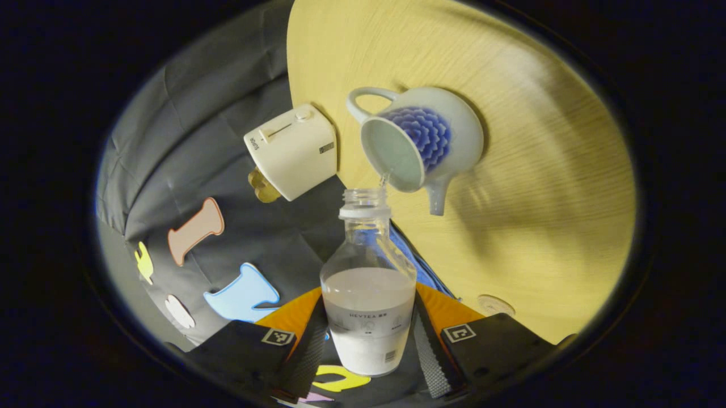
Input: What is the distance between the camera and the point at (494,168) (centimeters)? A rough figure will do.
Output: Roughly 13 cm
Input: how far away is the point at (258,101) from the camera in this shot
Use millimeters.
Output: Roughly 475 mm
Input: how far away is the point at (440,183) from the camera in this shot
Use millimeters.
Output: Roughly 116 mm
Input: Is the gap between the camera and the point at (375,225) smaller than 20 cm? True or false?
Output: True
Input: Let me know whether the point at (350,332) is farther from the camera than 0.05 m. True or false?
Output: True
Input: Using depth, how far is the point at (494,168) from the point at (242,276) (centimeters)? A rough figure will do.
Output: Roughly 63 cm
